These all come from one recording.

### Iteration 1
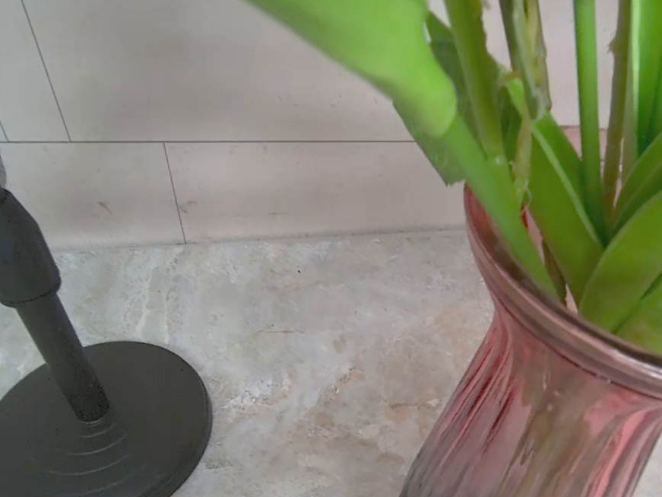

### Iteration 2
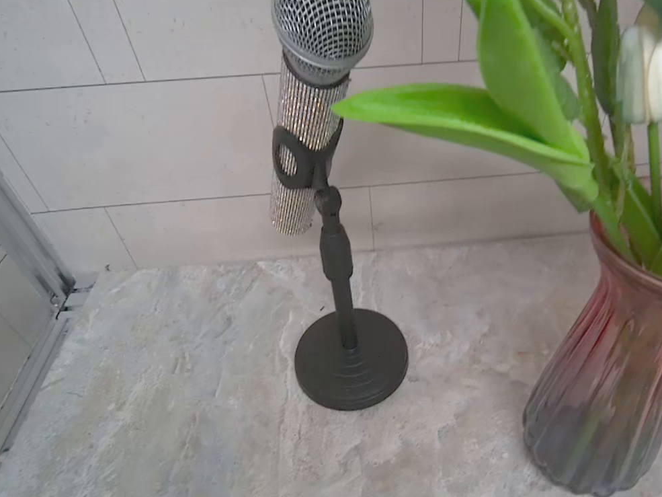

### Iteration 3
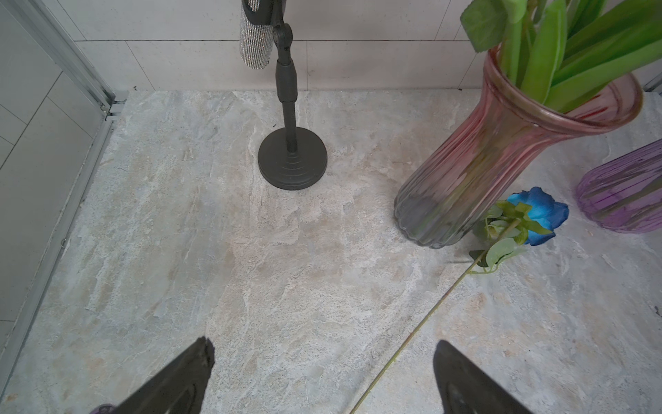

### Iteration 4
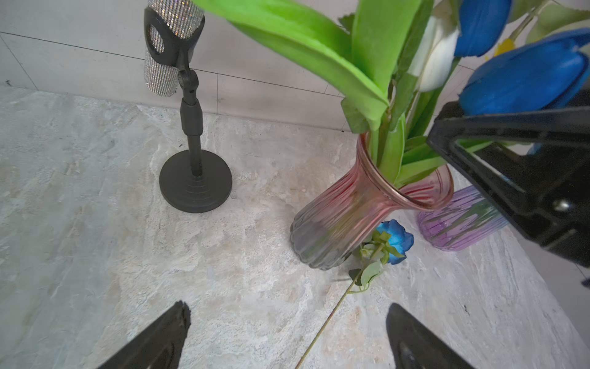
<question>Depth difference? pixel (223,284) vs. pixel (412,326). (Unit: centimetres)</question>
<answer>21.6 cm</answer>
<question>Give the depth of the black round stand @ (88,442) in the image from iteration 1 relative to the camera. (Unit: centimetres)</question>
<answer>30.2 cm</answer>
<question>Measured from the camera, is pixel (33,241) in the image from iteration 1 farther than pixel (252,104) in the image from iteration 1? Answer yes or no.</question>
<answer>No</answer>
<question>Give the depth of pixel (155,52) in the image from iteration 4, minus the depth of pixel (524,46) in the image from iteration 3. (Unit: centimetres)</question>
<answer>4.3 cm</answer>
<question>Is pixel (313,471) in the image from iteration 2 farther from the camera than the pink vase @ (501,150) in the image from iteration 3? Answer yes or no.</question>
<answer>Yes</answer>
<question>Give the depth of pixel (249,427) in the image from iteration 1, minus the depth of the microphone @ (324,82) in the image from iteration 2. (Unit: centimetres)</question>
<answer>5.9 cm</answer>
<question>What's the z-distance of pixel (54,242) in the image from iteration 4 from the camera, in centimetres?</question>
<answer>25.7 cm</answer>
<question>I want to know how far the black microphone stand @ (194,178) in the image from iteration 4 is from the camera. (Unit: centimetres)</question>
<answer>33.6 cm</answer>
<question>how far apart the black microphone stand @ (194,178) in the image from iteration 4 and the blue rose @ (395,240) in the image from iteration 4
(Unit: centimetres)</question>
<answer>35.0 cm</answer>
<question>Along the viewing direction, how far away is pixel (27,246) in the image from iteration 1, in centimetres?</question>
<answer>23.8 cm</answer>
